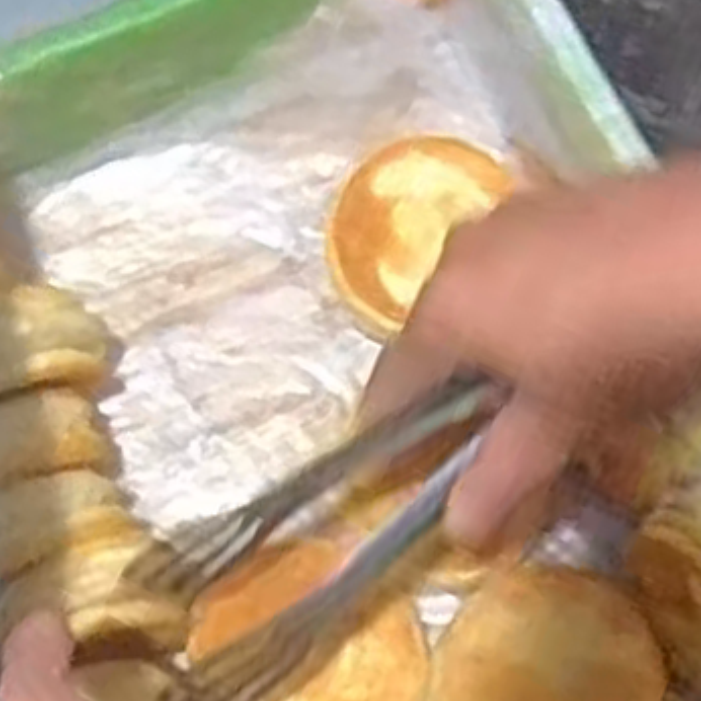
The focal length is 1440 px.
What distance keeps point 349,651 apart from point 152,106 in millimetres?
277

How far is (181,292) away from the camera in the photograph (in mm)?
721

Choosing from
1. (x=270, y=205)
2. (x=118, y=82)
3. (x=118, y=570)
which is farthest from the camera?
(x=270, y=205)

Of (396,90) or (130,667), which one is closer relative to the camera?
(130,667)

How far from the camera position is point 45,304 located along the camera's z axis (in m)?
0.618

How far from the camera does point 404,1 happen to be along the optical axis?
69.9cm

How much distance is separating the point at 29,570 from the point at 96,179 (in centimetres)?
23.5

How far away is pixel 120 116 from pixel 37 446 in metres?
0.176

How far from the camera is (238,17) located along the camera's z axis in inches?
26.63

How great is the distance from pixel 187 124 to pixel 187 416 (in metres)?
0.147

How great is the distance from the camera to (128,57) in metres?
0.650

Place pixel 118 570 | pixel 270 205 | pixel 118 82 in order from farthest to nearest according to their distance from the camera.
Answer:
1. pixel 270 205
2. pixel 118 82
3. pixel 118 570

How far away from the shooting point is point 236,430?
69.6cm

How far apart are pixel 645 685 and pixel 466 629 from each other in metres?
0.077

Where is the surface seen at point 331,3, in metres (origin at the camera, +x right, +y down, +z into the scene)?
(-0.009, -0.170, 0.694)

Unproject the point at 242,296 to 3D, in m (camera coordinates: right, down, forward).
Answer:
(-0.054, -0.027, 0.720)

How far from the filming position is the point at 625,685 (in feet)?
2.078

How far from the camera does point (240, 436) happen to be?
2.280 ft

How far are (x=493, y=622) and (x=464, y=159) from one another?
0.715 feet

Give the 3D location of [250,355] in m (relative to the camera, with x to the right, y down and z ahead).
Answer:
(-0.049, 0.002, 0.709)

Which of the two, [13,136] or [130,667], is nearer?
[130,667]

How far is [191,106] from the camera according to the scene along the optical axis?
2.350 feet

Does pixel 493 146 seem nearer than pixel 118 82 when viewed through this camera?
No
